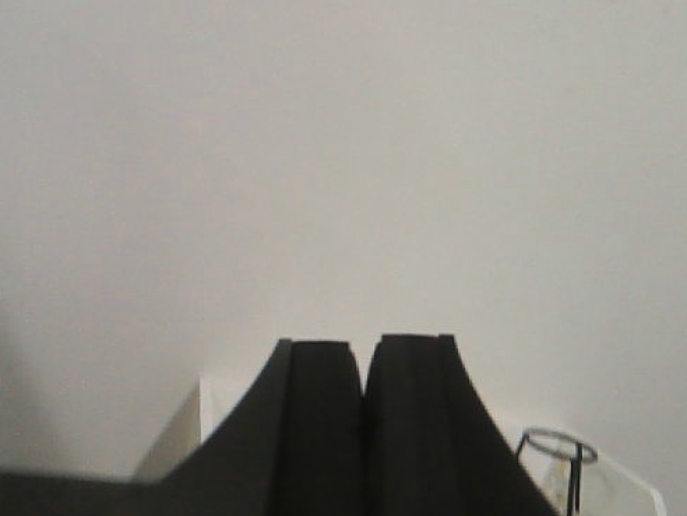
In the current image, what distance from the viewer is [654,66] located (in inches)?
34.53

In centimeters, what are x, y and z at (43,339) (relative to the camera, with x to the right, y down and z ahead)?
(-31.7, 8.5, 75.9)

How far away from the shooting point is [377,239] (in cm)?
82.8

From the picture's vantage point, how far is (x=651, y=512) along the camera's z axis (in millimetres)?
715

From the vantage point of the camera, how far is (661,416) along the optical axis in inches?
37.04

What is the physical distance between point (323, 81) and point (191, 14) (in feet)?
0.526

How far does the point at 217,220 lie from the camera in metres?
0.785

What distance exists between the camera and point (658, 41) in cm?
87.4

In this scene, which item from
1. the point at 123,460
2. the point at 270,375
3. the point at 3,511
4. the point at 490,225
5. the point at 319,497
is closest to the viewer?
the point at 319,497

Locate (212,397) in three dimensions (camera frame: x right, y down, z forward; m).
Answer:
(-0.144, 0.154, 0.787)

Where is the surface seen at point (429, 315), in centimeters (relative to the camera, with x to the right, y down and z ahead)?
(10.6, 7.1, 85.3)

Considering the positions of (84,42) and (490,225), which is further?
(490,225)

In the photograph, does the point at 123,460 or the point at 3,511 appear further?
the point at 123,460

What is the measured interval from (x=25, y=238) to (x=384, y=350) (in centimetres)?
72.0

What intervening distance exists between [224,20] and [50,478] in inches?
19.92

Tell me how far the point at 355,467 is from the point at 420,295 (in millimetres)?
765

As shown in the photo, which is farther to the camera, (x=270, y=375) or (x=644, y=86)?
(x=644, y=86)

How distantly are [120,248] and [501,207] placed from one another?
0.453 metres

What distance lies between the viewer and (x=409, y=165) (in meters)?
0.826

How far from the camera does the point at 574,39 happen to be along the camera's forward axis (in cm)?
84.8

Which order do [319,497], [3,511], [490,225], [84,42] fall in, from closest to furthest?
[319,497] < [3,511] < [84,42] < [490,225]

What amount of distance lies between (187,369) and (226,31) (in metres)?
0.380

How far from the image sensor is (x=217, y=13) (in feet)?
2.486
